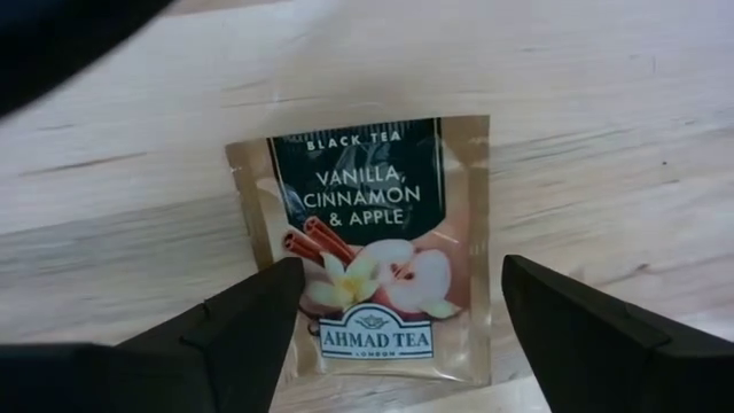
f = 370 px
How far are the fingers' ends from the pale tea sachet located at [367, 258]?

1.7 centimetres

